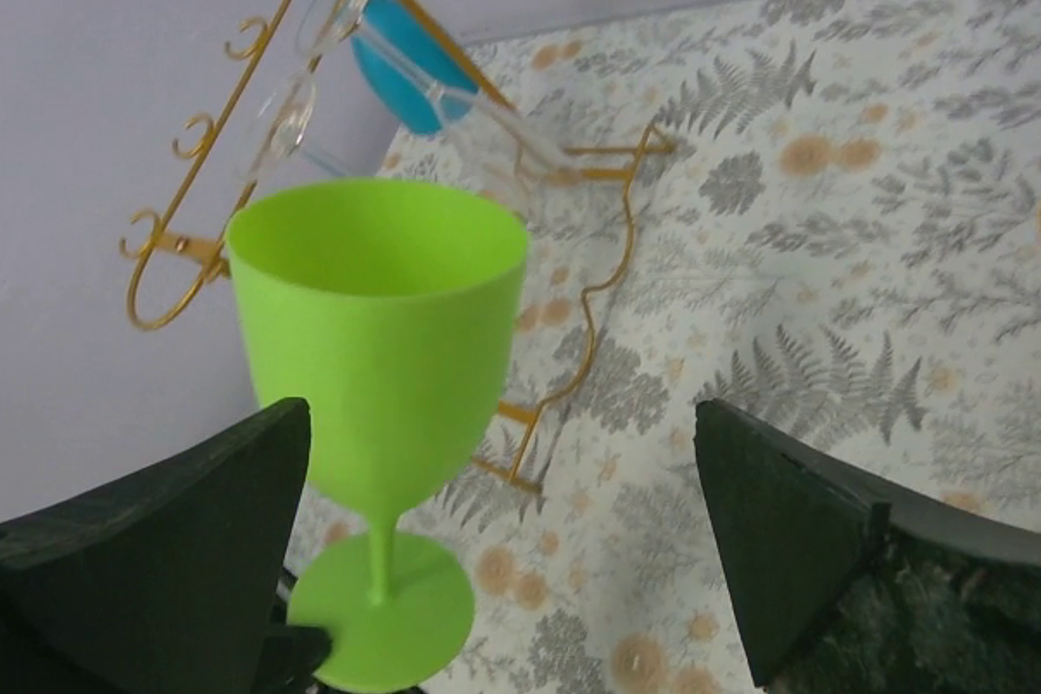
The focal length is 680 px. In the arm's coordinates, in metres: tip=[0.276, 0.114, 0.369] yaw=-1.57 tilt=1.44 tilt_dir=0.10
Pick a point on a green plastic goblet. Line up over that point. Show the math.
Green plastic goblet: pixel (323, 258)
Where the gripper would land: (876, 604)
Gap right in the image ≈ -0.070 m
Gap up in the image ≈ 0.069 m
Image right, in the arm's axes = (cos(yaw), sin(yaw)) = (cos(-1.57), sin(-1.57)) = (0.001, -1.000)
Image up, in the arm's axes = (-sin(yaw), cos(yaw)) = (1.000, 0.001)
Move = gap right × image right + gap up × image up = -0.070 × (0.001, -1.000) + 0.069 × (1.000, 0.001) = (0.069, 0.070) m
Goal = tip + move = (0.276, 0.114) + (0.069, 0.070) = (0.345, 0.184) m
Distance to move = √(0.069² + 0.070²) = 0.098 m
Already lined up (within 0.02 m)? 0.098 ≥ 0.02, so no
